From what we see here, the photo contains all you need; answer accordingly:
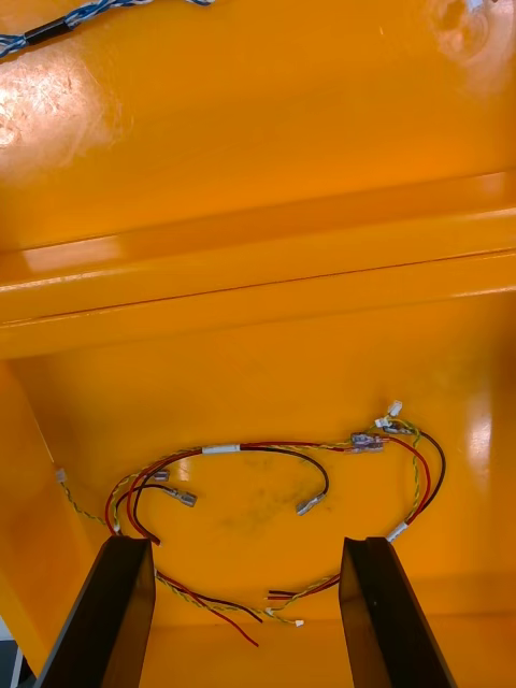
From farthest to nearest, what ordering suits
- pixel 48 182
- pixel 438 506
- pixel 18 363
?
pixel 438 506 > pixel 18 363 > pixel 48 182

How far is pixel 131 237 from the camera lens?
199 mm

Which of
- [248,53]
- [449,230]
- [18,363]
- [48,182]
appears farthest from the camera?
[18,363]

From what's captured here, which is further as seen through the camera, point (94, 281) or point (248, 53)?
point (248, 53)

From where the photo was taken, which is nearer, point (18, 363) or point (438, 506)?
point (18, 363)

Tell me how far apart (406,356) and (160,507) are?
185 millimetres

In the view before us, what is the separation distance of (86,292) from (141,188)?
7.1 centimetres

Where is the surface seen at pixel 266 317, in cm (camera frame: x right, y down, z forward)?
(0.6, -1.0, 15.7)

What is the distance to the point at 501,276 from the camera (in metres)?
0.146

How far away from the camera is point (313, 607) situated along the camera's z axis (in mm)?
314

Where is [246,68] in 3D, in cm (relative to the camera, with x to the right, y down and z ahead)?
(-0.1, -11.8, 17.9)

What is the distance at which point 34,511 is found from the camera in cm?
25.5

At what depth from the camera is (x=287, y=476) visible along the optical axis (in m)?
0.266

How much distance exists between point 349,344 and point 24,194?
0.182 m

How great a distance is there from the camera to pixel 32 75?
18.5 centimetres

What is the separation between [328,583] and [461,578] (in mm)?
93

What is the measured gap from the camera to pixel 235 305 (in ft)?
0.511

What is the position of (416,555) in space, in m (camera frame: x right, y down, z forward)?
(0.114, 0.144, 0.287)

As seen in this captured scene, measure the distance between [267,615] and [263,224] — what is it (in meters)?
0.293

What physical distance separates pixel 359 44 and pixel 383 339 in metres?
0.135

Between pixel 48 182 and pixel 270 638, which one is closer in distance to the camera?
pixel 48 182

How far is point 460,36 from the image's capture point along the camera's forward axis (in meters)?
0.171

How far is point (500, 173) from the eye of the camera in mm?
189
